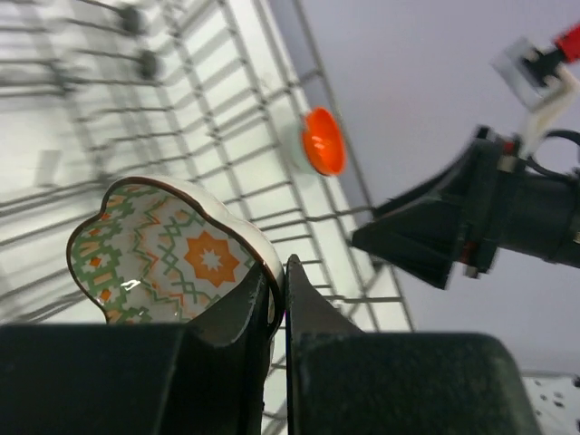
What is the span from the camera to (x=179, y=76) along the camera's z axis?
0.466 meters

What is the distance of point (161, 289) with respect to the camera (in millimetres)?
176

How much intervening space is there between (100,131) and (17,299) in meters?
0.182

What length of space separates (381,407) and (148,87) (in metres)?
0.473

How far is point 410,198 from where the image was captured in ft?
0.961

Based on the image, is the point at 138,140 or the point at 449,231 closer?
the point at 449,231

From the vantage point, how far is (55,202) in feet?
1.095

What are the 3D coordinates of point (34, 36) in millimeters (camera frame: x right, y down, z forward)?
(-250, -176, 335)

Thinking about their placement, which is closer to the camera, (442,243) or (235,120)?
(442,243)

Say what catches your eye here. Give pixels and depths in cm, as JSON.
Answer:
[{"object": "scalloped white bowl", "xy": [177, 258], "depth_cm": 17.0}]

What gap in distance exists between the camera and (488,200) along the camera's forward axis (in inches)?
8.42

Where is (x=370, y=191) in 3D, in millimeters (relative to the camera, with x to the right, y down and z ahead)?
(155, -60, 737)

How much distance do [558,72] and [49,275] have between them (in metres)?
0.420

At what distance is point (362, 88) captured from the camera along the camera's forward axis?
64.7 cm

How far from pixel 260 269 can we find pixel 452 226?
0.157 metres

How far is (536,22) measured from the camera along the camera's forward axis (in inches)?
18.94

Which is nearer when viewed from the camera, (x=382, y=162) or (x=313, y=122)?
(x=313, y=122)

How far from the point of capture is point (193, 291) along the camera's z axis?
6.71 inches
